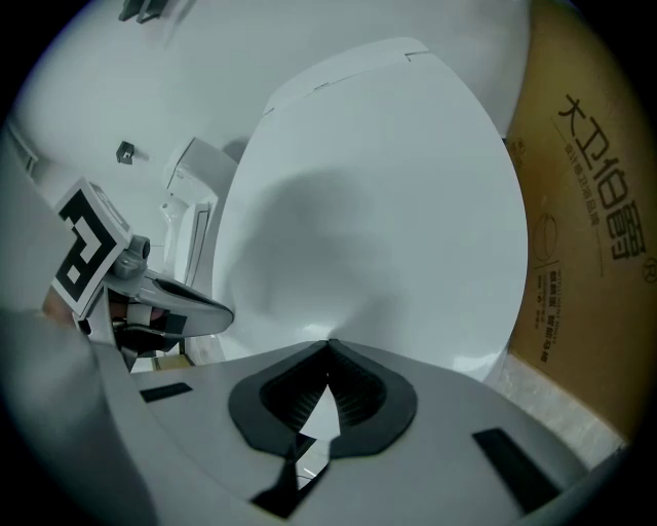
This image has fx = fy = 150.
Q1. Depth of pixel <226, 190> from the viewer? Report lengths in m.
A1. About 0.597 m

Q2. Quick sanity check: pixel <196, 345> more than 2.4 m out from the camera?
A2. No

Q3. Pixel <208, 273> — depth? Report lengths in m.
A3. About 0.608 m

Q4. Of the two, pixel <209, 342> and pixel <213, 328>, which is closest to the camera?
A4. Pixel <213, 328>

